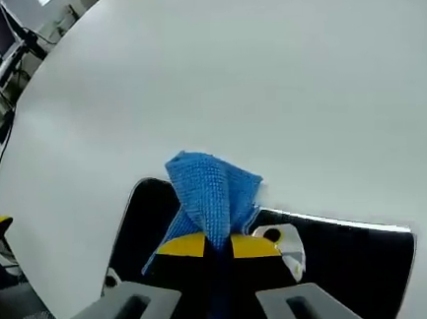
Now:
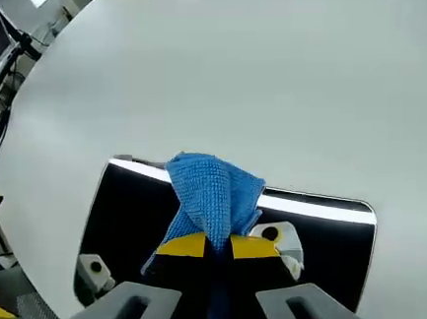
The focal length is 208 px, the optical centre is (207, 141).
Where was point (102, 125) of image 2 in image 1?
[118, 138]
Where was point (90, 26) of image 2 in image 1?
[97, 27]
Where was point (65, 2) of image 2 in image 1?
[71, 0]
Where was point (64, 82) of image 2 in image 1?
[72, 86]
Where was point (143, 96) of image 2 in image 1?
[165, 108]
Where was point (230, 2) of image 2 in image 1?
[251, 6]
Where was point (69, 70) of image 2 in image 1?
[77, 74]
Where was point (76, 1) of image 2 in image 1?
[82, 0]
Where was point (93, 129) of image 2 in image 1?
[108, 142]
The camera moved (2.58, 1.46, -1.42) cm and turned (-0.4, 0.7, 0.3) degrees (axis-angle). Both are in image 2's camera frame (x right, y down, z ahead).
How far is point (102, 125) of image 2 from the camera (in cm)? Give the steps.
Match in image 1: (118, 138)
Lens distortion: too large to triangulate
Estimated depth ≈ 22.1 cm
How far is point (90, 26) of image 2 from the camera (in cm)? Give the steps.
Match in image 1: (97, 27)
Lens distortion: too large to triangulate
Estimated depth ≈ 42.6 cm
